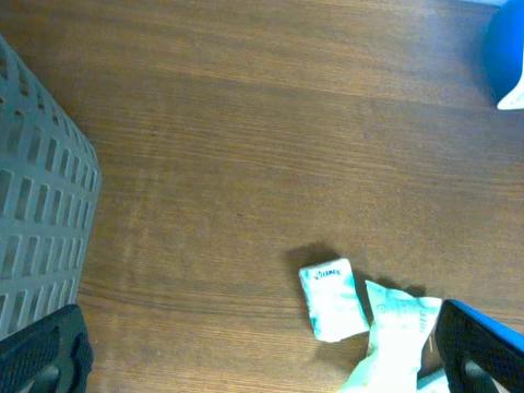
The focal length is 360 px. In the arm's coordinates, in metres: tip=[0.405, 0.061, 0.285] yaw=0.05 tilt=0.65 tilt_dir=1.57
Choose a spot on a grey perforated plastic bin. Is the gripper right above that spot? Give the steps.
Grey perforated plastic bin: at (7, 173)
Spot straight below the gripper: (251, 280)
Offset right in the picture ≈ -0.152 m
Offset up in the picture ≈ 0.069 m
Picture right, in the arm's axes = (cos(yaw), sin(yaw)) = (cos(0.05), sin(0.05)) = (0.999, 0.050)
Picture up, in the arm's axes = (-sin(yaw), cos(yaw)) = (-0.050, 0.999)
Move = offset right · picture right + offset up · picture up = -0.152 · (0.999, 0.050) + 0.069 · (-0.050, 0.999) = (-0.155, 0.061) m
Target = tip + move = (0.405, 0.061) + (-0.155, 0.061) = (0.250, 0.122) m
Length of the move = √((-0.155)² + 0.061²) = 0.167 m
Lined up (within 0.02 m)? 0.167 ≥ 0.02, so no
